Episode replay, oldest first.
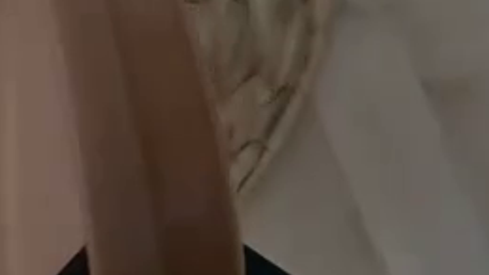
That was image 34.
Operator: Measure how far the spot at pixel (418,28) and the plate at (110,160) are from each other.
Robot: Roughly 25.0 cm
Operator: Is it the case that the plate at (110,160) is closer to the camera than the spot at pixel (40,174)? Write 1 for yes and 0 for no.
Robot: 1
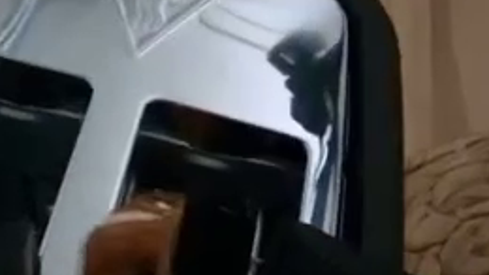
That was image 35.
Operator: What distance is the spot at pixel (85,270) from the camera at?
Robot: Roughly 9.2 cm
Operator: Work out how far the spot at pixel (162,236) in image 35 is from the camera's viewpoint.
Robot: Roughly 9.4 cm
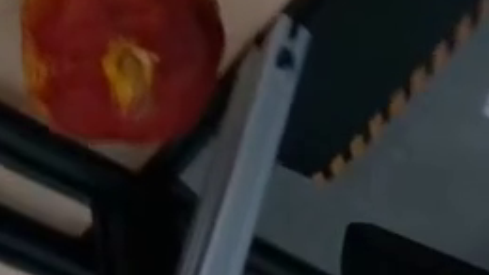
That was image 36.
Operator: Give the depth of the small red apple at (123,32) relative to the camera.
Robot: Roughly 19.2 cm
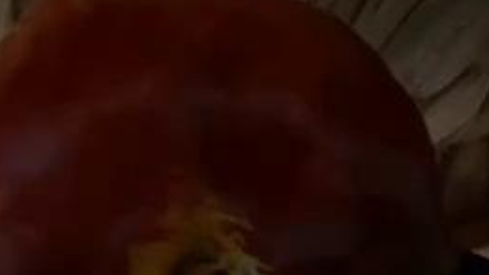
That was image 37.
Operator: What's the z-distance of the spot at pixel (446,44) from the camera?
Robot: Roughly 15.5 cm
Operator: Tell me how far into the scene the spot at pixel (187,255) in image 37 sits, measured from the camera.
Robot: Roughly 6.9 cm
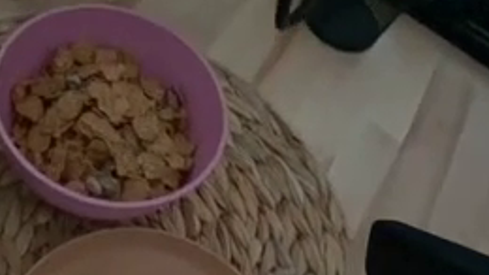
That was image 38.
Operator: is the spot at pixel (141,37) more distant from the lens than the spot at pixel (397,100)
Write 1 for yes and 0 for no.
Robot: 0
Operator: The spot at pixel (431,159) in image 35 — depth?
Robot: Roughly 35.4 cm
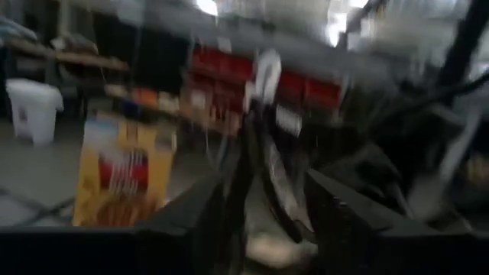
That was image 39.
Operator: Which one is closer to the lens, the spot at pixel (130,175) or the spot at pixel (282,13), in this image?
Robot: The spot at pixel (130,175)
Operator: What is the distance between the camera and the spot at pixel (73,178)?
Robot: Roughly 238.9 cm
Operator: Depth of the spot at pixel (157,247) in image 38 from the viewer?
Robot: Roughly 39.7 cm
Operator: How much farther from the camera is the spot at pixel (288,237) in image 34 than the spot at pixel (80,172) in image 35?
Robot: 18.8 cm
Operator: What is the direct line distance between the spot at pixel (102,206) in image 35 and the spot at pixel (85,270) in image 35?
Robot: Roughly 1.8 cm
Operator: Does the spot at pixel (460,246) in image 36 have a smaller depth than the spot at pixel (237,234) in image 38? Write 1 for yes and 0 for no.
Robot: 0
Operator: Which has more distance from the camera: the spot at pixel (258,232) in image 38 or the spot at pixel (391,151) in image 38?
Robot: The spot at pixel (391,151) in image 38
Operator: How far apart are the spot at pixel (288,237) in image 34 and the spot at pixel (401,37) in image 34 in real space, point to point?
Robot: Roughly 10.4 cm
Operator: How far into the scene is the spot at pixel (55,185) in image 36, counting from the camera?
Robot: Roughly 29.7 cm
